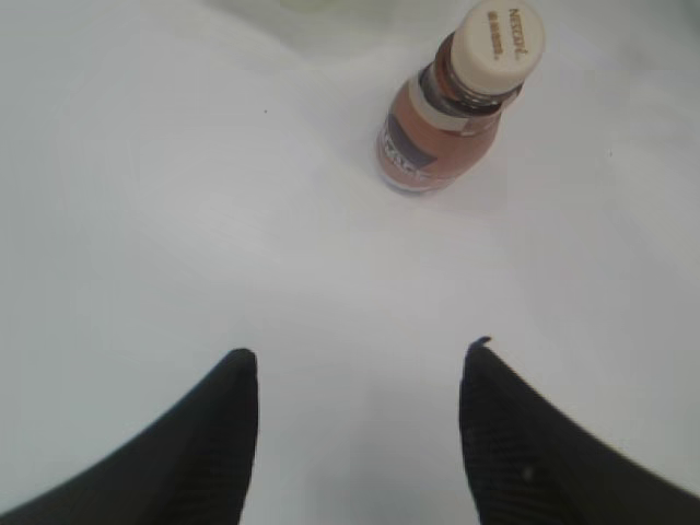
Prompt: The distance from the gripper fingertips to the bottle at <441, 126> is what in cm? Reply in plain English.
Response: The straight-line distance between the gripper tips and the bottle at <441, 126> is 16cm.

